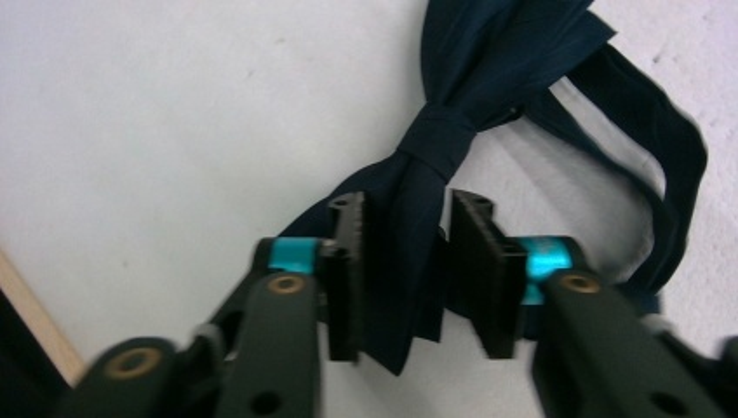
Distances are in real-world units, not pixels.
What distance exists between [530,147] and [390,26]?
0.191 feet

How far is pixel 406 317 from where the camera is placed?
0.298 ft

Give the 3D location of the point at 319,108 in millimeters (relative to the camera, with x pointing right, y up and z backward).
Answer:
(-16, 32, -120)

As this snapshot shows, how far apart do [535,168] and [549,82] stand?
2.8cm

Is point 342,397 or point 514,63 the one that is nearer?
point 514,63

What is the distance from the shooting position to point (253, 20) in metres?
0.123

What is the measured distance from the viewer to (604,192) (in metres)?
0.114

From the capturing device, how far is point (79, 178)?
4.80 inches

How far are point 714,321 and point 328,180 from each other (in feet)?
0.401

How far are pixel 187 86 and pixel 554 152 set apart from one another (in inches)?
4.67

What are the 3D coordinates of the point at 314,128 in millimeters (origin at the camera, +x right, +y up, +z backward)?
(-17, 26, -120)

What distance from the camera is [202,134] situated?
121mm

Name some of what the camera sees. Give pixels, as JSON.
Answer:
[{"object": "dark navy bow tie", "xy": [451, 105]}]

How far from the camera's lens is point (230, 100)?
0.121 metres

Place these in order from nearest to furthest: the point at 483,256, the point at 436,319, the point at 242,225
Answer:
the point at 483,256, the point at 436,319, the point at 242,225

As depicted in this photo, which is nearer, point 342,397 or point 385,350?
point 385,350

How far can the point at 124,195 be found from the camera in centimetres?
12.1

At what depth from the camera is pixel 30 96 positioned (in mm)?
125
